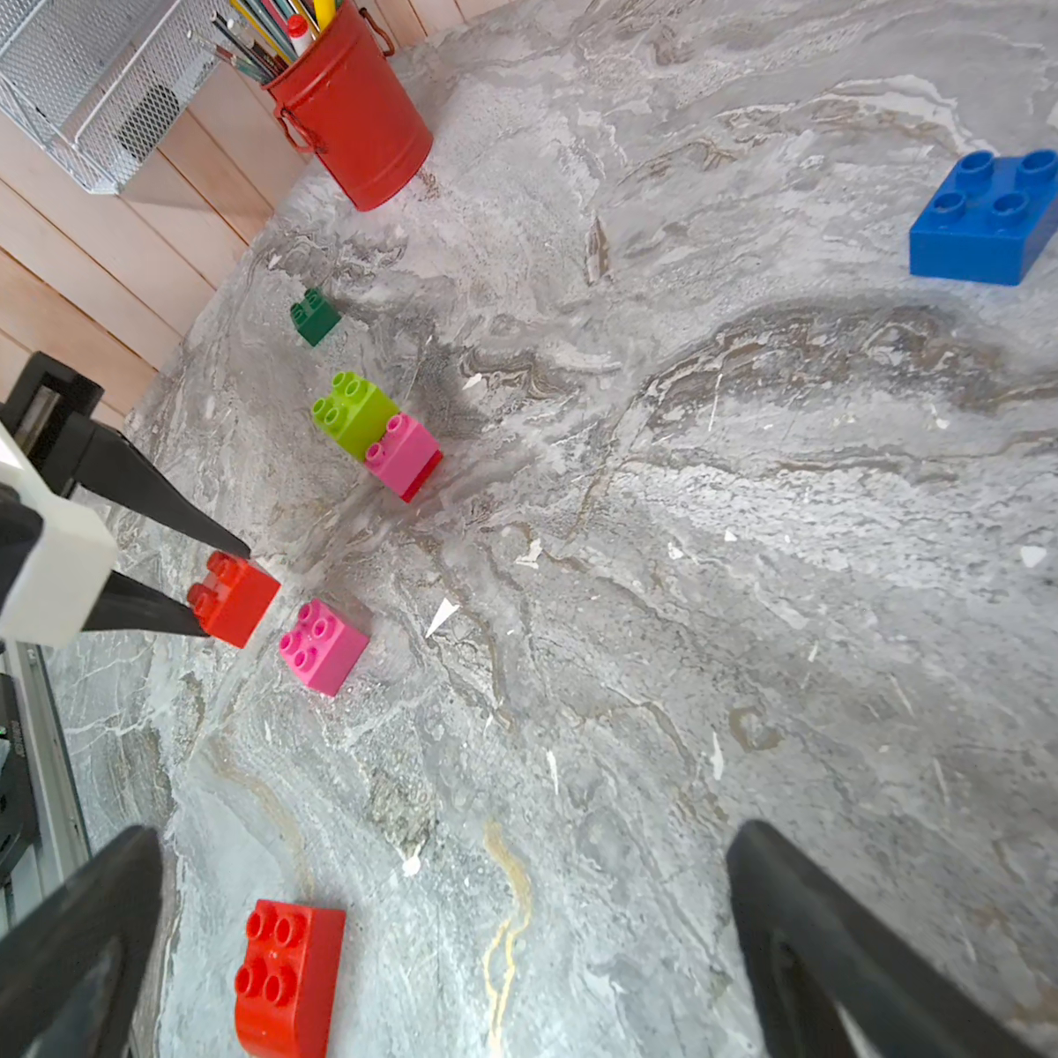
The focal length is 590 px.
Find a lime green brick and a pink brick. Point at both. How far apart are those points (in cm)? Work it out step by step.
Lime green brick: at (356, 413), depth ≈ 28.9 cm
Pink brick: at (321, 648), depth ≈ 28.6 cm
Offset in the image plane ≈ 10.8 cm
Depth offset = 28.9 - 28.6 = 0.3 cm
Total distance = √(offset in the image plane² + depth offset²) = √(10.8² + 0.3²) = 10.8 cm
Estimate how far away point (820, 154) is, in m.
0.271
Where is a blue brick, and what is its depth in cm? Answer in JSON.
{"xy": [997, 207], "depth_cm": 19.0}
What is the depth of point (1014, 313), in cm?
19.4
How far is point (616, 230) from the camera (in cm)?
32.9
